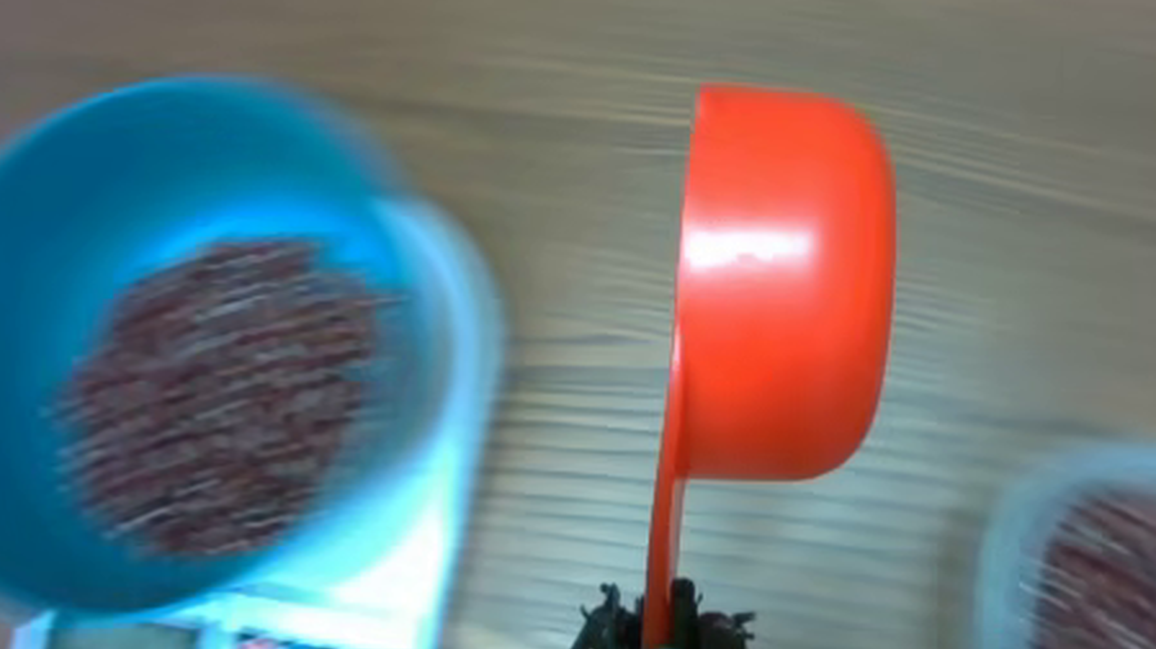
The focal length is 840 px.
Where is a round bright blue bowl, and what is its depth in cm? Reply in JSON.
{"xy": [178, 166], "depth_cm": 29.3}
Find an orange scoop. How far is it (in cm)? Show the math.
Pixel: (750, 282)
Endpoints: (669, 366), (880, 387)
Size in the image = √((880 - 669)² + (387 - 366)²) = 212 px
True size ≈ 2.9 cm
Depth = focal length · true size / size in the image = 840 · 2.9 / 212 = 11.5 cm
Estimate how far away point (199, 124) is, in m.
0.278
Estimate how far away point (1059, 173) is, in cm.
34.6
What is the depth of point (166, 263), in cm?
31.5
